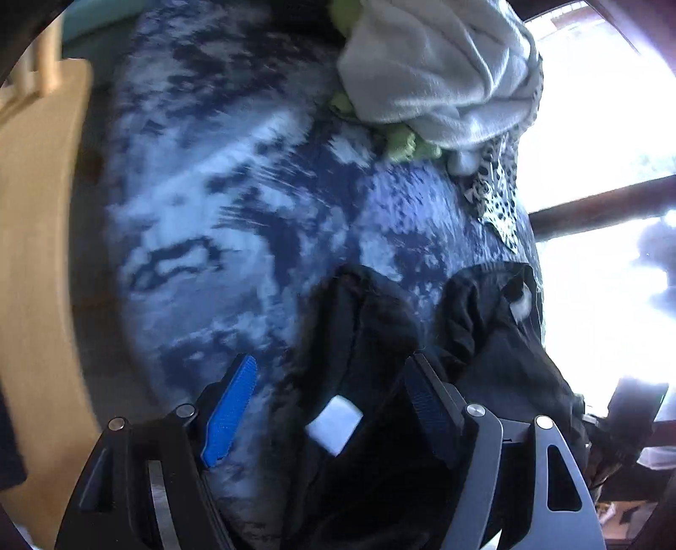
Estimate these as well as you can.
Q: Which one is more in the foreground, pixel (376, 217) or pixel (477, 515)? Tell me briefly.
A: Pixel (477, 515).
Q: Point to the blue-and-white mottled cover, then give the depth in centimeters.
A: (236, 202), 19.8 centimetres
